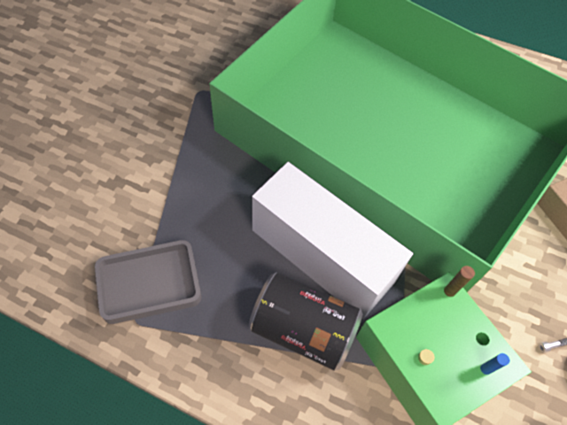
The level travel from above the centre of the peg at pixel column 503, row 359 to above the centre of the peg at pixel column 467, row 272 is 0.09 m.
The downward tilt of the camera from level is 62°.
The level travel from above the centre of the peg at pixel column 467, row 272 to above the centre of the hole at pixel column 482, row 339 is 0.06 m.
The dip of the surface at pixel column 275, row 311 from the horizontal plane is 24°.
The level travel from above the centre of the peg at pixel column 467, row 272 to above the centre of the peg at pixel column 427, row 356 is 0.08 m.
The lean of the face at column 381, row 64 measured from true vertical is 90°.
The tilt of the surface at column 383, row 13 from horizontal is 90°.
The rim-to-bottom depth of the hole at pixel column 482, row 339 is 0.02 m.
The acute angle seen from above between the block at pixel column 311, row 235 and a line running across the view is 41°.
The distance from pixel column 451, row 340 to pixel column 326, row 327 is 0.13 m.
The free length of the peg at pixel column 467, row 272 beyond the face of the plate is 0.06 m.
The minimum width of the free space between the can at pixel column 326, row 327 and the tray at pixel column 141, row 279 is 0.07 m.
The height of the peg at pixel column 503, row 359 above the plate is 0.04 m.
